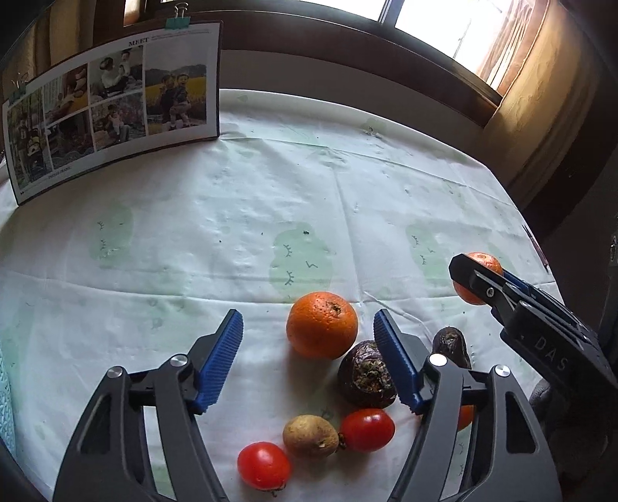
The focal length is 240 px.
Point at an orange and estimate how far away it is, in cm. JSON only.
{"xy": [323, 323], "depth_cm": 11.2}
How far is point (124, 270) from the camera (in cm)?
12.7
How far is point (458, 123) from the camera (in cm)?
58.1
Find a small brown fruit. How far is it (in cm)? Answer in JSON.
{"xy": [309, 436], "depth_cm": 8.6}
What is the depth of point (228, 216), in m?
0.173
